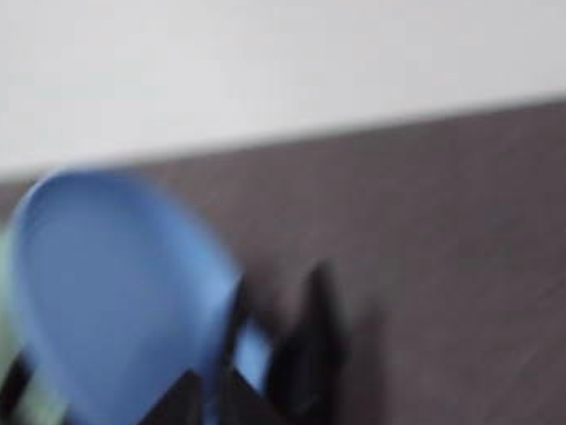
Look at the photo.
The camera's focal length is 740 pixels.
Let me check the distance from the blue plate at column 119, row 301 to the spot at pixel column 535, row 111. 472 mm.
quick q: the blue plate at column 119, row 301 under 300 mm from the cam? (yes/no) No.
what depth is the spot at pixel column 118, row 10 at 758 mm.
